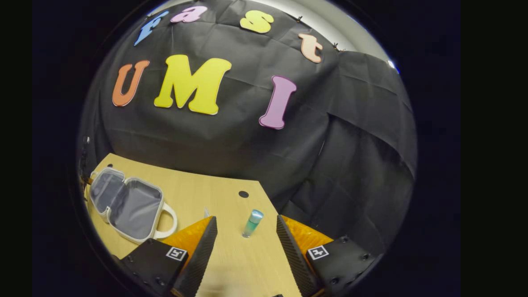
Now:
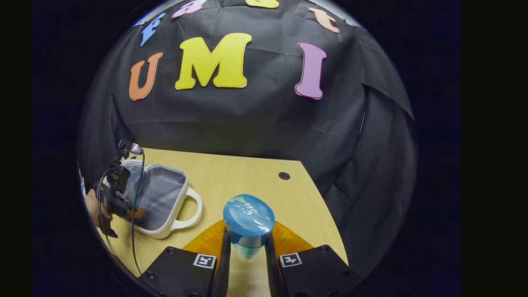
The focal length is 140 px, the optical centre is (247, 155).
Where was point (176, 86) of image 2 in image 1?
[155, 103]
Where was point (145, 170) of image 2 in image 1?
[125, 182]
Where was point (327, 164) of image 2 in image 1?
[284, 183]
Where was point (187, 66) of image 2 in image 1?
[168, 85]
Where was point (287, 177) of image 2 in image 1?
[246, 195]
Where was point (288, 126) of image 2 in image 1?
[250, 151]
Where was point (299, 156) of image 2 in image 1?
[258, 176]
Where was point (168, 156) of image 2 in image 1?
[141, 170]
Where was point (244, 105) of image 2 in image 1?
[214, 131]
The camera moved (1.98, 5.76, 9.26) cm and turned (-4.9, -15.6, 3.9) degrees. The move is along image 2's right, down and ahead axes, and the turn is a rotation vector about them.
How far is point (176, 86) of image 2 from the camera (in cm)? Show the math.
Same point in image 1: (155, 103)
Lens distortion: too large to triangulate
Depth ≈ 51.6 cm
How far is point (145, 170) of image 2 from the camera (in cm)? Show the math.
Same point in image 1: (125, 182)
Lens distortion: too large to triangulate
Depth ≈ 42.1 cm
